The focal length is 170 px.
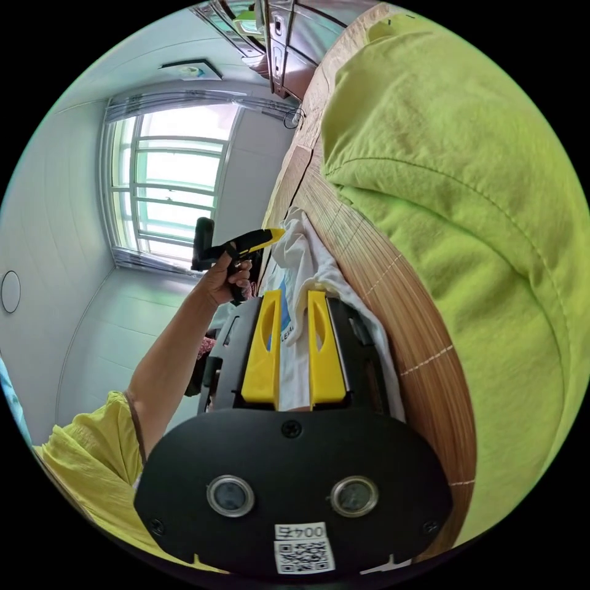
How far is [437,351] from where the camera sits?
0.233 ft

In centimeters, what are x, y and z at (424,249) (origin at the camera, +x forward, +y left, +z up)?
(6.3, -6.0, 2.2)

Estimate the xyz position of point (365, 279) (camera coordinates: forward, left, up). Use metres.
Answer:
(0.146, -0.064, 0.016)

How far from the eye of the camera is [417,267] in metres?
0.067

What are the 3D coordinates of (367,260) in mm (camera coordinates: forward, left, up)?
(148, -68, 34)

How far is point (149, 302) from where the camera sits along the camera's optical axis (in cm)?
222.9

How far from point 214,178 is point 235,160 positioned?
0.431 metres

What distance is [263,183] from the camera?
1922 mm

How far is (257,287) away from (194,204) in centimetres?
217.6

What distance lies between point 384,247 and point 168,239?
3267mm

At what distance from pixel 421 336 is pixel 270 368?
0.087 m

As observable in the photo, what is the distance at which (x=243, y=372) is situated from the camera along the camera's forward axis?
0.221ft

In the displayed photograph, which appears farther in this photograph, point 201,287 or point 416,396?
point 201,287

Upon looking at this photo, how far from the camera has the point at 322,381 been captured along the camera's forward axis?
0.210 feet

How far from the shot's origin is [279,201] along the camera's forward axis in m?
0.846

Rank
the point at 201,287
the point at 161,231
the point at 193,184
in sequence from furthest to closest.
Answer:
1. the point at 161,231
2. the point at 193,184
3. the point at 201,287

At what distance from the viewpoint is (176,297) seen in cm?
250.1

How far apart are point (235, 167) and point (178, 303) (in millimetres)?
2220

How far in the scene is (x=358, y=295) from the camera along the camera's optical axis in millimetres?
152

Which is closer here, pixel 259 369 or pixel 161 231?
pixel 259 369

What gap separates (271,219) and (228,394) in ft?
3.454

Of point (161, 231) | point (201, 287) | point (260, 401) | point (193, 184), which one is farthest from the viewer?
point (161, 231)
